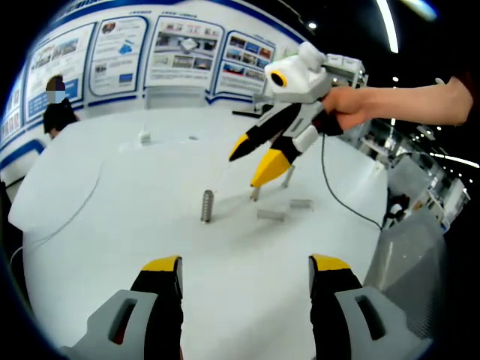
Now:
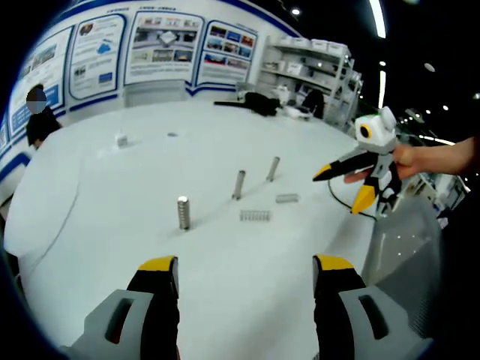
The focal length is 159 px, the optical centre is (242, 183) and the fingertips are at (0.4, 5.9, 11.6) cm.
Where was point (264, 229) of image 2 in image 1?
[279, 230]
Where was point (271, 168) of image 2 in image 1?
[287, 175]
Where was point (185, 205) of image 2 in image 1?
[210, 198]
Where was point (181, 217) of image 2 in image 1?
[204, 210]
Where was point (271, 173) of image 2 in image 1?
[287, 180]
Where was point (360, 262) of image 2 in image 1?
[365, 268]
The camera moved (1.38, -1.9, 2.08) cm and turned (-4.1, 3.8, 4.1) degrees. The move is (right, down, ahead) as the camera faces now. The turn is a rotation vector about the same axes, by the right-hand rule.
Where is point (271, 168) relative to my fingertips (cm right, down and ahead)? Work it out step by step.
Match in image 1: (287, 175)
Lens distortion: small
With the camera's turn undone = (287, 175) rotated by (4.1, -3.8, -4.1) degrees = (275, 161)
Disparity in y = 161 - 168 = -7 px, too small to triangulate
Depth ≈ 34.0 cm
Right of the camera = (x - centre x) · depth / focal length = (271 - 242) · 34.0 / 159 = 6.2 cm
Down from the camera = (y - centre y) · depth / focal length = (168 - 183) · 34.0 / 159 = -3.2 cm
From the fingertips = (right, down, depth) - fingertips = (6.2, -3.2, 34.0) - (0.4, 5.9, 11.6) = (5.8, -9.1, 22.4) cm
Would the fingertips close on that exact spot? no
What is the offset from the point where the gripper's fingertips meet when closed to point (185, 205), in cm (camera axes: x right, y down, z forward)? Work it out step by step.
Match in image 1: (210, 198)
Lens distortion: small
With the camera's turn undone = (210, 198) rotated by (4.1, -3.8, -4.1) degrees = (200, 189)
Disparity in y = 189 - 205 = -16 px
Pixels from centre = 189 - 183 = 6 px
Depth = (focal length · move down - pixels from centre · move ahead) / disparity = (159 · (-1.9) - 6 · 2.08) / (-16) = (-302.1 - 12.48) / (-16) = -314.58 / (-16) = 19.7 cm
Right of the camera ≈ -7.4 cm
Down from the camera ≈ 2.9 cm
From the fingertips = (right, down, depth) - fingertips = (-7.4, 2.9, 19.7) - (0.4, 5.9, 11.6) = (-7.8, -3.0, 8.1) cm
Would the fingertips close on that exact spot? no
